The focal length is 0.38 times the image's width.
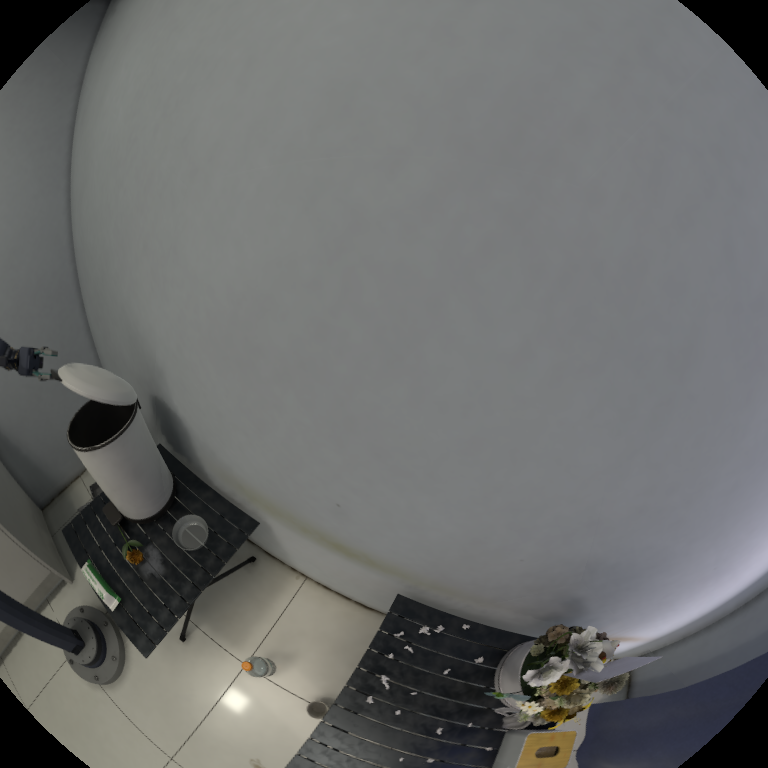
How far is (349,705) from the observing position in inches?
13.78

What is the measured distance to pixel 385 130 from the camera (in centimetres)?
20.3

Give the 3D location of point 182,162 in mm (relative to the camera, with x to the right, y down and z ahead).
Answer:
(-330, -363, 296)

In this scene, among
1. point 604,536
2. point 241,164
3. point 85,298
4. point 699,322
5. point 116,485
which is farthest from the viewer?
point 85,298

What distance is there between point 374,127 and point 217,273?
0.310 metres

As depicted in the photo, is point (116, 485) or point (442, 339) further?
point (116, 485)

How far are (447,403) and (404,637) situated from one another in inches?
24.25

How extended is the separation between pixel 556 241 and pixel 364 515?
52.9cm

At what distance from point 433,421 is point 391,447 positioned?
3.26 inches

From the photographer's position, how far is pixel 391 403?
360 millimetres

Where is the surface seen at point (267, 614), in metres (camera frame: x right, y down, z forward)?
(-0.446, 0.882, 0.806)

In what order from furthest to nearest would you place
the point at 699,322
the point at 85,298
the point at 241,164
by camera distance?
1. the point at 85,298
2. the point at 241,164
3. the point at 699,322

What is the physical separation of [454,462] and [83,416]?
988 mm

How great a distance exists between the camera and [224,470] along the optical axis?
0.733 metres

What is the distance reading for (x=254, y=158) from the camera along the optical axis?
261mm

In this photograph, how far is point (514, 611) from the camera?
535mm

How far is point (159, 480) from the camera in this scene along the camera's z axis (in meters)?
0.658

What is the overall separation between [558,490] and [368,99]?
0.504 m

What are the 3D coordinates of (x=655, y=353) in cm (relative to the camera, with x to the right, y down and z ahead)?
(26.8, -3.0, 19.8)

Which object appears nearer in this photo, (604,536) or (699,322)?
(699,322)

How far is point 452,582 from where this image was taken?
0.545 meters

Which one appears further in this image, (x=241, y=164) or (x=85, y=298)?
(x=85, y=298)

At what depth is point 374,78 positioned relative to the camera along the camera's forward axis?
17.3 centimetres
